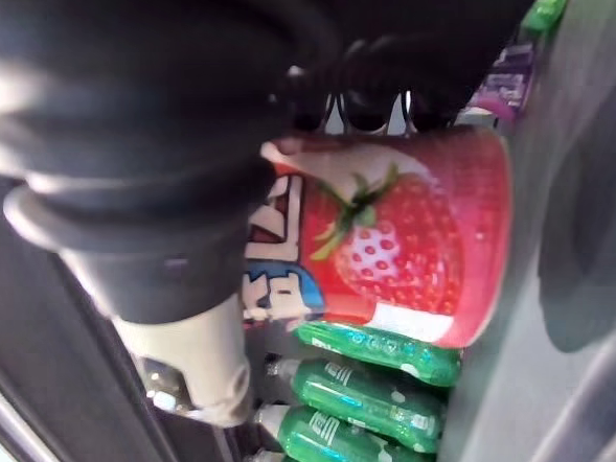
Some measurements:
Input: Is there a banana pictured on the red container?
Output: No, a strawberry.
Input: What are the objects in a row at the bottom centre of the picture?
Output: Green plastic bottles.
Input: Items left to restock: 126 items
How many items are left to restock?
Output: There are 126 items left to restock.
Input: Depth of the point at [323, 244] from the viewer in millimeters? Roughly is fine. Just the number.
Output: 84
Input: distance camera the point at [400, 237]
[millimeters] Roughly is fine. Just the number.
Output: 80
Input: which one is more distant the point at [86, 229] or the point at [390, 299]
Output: point at [390, 299]
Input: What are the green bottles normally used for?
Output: Holding a drink.
